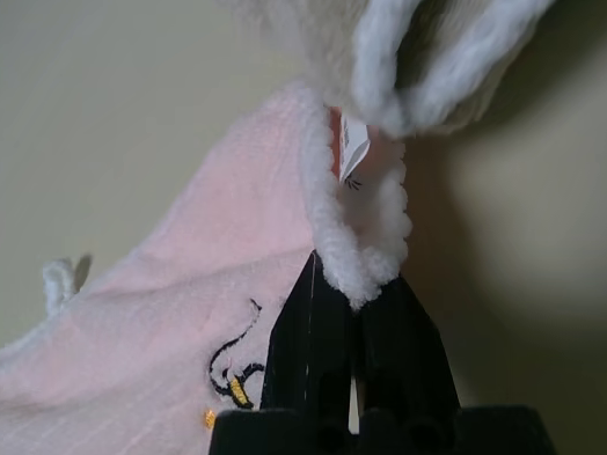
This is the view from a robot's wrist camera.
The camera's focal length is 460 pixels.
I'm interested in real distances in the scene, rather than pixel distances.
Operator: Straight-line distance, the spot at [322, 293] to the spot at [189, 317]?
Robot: ~9.3 cm
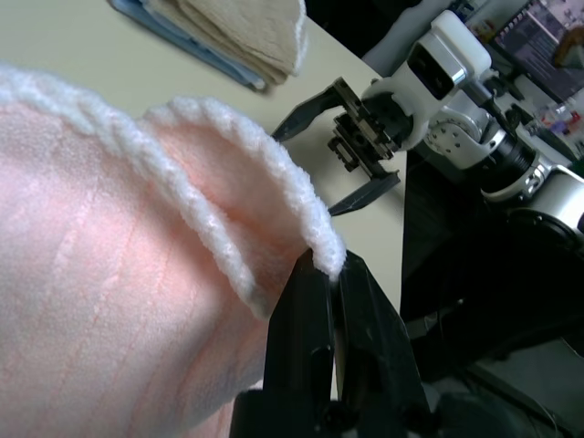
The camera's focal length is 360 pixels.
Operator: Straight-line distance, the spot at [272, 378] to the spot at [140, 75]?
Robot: ~33.8 cm
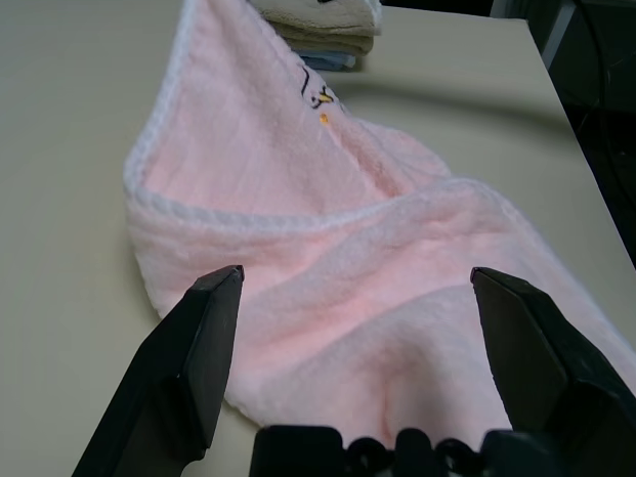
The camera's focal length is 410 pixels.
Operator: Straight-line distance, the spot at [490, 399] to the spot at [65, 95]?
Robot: ~46.1 cm
